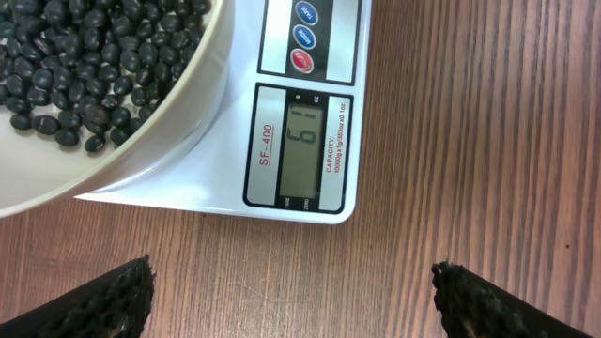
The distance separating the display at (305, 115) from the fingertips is 0.10 meters.
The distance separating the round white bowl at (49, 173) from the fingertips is 0.12 meters.
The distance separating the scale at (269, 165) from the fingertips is 0.08 meters.
